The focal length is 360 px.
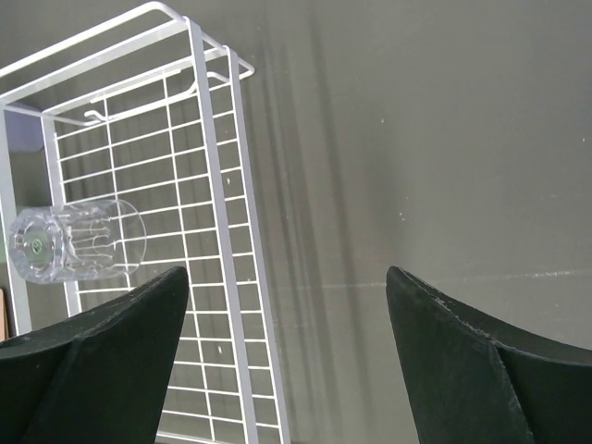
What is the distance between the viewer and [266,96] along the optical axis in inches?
14.28

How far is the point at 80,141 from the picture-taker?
1.548 feet

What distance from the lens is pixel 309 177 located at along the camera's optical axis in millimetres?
349

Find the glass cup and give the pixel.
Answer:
(79, 240)

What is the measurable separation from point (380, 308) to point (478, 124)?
0.18 meters

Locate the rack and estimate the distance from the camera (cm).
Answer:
[213,184], 26.7 cm

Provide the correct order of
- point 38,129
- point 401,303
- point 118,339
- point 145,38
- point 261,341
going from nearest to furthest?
point 118,339
point 401,303
point 145,38
point 261,341
point 38,129

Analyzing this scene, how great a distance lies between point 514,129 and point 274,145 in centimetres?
20.9

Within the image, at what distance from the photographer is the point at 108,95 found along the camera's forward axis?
40.4 centimetres

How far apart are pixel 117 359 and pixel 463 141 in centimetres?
29.3

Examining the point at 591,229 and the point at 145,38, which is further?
the point at 145,38

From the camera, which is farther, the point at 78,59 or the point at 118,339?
the point at 78,59

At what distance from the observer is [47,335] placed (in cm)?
7.9

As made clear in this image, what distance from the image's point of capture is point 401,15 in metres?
0.31

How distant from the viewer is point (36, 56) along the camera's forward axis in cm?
28.7

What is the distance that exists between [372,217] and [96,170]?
1.173ft

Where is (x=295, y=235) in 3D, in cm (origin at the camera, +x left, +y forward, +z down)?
(0.0, 35.8, 1.0)

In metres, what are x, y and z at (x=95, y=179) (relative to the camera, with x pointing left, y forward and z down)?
(0.258, 0.464, -0.058)

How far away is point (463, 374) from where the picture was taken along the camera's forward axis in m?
0.08
